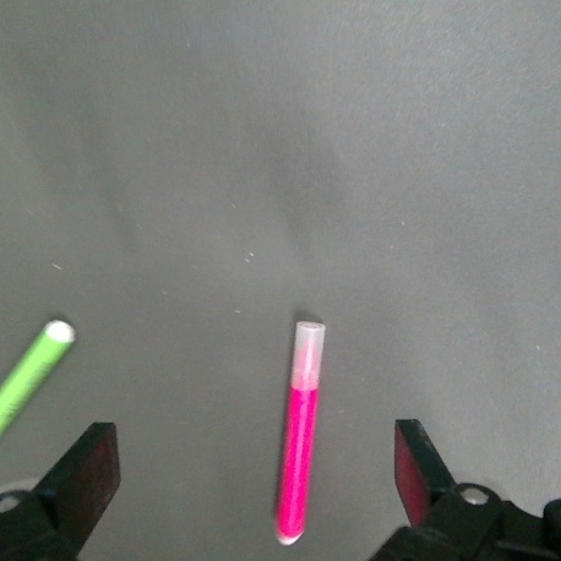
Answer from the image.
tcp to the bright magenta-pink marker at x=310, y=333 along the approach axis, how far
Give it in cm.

~9.5 centimeters

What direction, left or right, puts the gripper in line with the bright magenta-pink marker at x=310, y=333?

right

